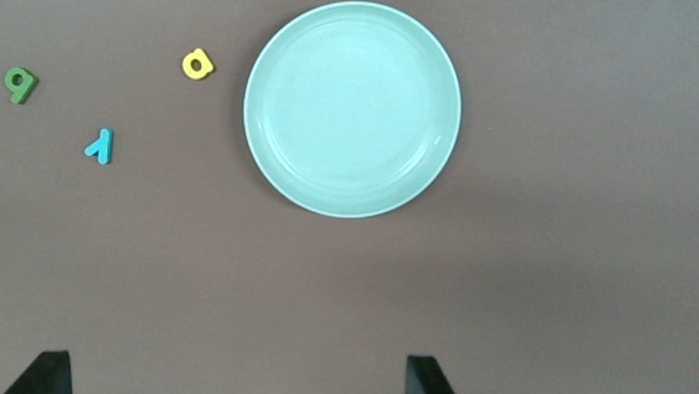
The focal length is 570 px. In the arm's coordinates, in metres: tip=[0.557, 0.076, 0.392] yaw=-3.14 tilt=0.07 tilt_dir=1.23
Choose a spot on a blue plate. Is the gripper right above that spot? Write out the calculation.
Blue plate: at (354, 88)
Spot straight below the gripper: (275, 150)
Error right in the image ≈ 0.075 m
Error up in the image ≈ 0.058 m
Image right, in the arm's axes = (cos(yaw), sin(yaw)) = (cos(-3.14), sin(-3.14)) = (-1.000, -0.002)
Image up, in the arm's axes = (-sin(yaw), cos(yaw)) = (0.002, -1.000)
Move = error right × image right + error up × image up = 0.075 × (-1.000, -0.002) + 0.058 × (0.002, -1.000) = (-0.075, -0.058) m
New position = tip + move = (0.557, 0.076) + (-0.075, -0.058) = (0.482, 0.018) m
Distance to move = √((-0.075)² + (-0.058)²) = 0.095 m
Lined up (within 0.02 m)? 0.095 ≥ 0.02, so no
